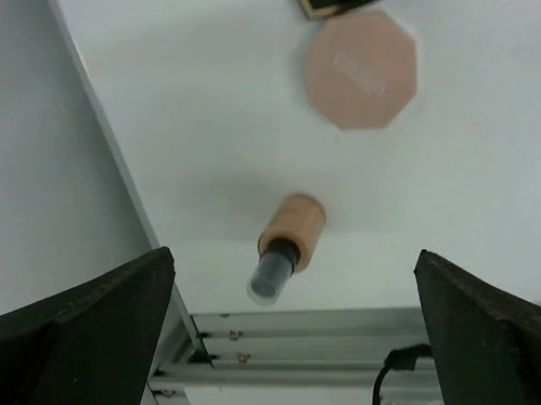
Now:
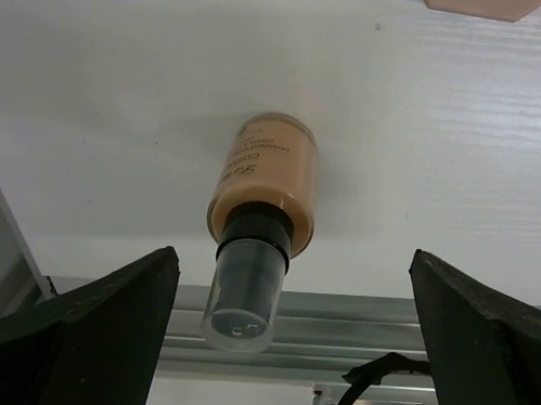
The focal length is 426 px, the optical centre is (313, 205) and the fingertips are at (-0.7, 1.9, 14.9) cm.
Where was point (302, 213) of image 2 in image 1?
[304, 241]
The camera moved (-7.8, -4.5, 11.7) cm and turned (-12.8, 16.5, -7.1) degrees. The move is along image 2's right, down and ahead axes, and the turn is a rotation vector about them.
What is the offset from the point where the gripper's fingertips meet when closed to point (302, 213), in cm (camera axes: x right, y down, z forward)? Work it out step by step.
Same point in image 1: (304, 241)
Lens distortion: small
With the camera's turn undone = (304, 241) rotated by (12.8, -16.5, 7.1) degrees = (178, 135)
Parallax in x = 178 - 302 = -124 px
Pixels from centre = 178 - 313 = -135 px
Depth = (focal length × move right - pixels from centre × move ahead) / parallax = (426 × (-7.8) - (-135) × 11.7) / (-124) = (-3322.8 - (-1579.5)) / (-124) = -1743.3 / (-124) = 14.1 cm
Right of the camera = (x - centre x) × depth / focal length = (302 - 313) × 14.1 / 426 = -0.4 cm
Down from the camera = (y - centre y) × depth / focal length = (213 - 205) × 14.1 / 426 = 0.3 cm
From the fingertips = (right, down, depth) - fingertips = (-0.4, 0.3, 14.1) - (-0.7, 1.9, 14.9) = (0.3, -1.6, -0.8) cm
Would the fingertips close on that exact spot? maybe
